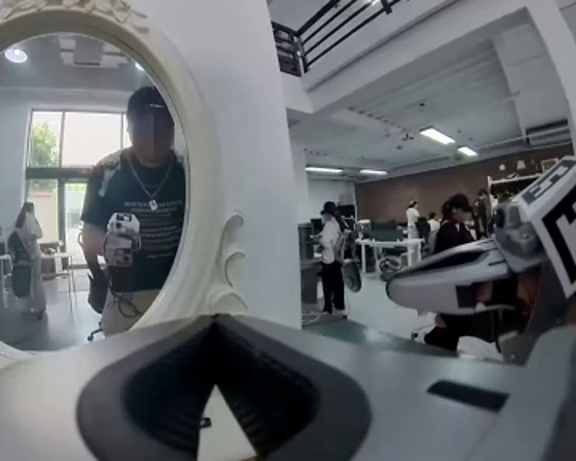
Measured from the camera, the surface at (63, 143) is 25.0 centimeters away.
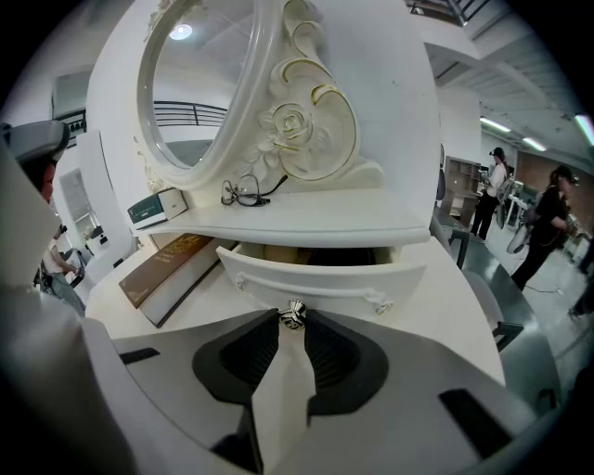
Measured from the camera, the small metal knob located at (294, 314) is 10.2 centimeters away.
